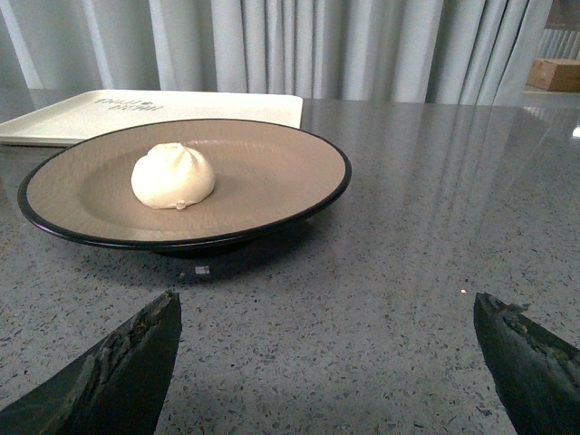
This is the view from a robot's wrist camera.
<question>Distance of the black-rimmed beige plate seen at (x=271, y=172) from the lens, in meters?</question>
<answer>0.306</answer>
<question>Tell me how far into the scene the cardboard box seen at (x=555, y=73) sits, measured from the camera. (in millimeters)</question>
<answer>715</answer>
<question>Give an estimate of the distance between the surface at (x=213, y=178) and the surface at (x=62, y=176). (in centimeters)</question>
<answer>10.3</answer>
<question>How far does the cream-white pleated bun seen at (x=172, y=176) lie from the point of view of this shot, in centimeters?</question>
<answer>24.0</answer>
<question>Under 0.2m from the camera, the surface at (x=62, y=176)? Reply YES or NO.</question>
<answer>NO</answer>
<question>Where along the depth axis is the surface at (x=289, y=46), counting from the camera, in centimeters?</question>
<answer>65.2</answer>
